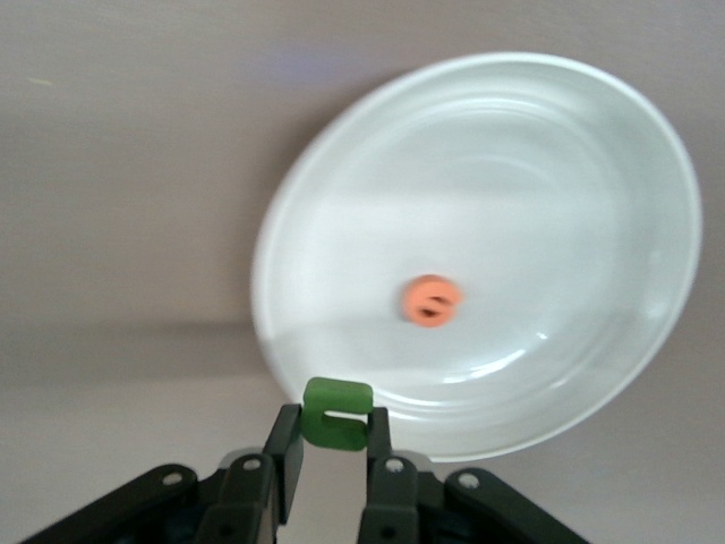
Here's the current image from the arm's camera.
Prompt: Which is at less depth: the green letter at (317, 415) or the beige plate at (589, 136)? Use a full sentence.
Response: Checking the green letter at (317, 415) against the beige plate at (589, 136), the one with less depth is the green letter.

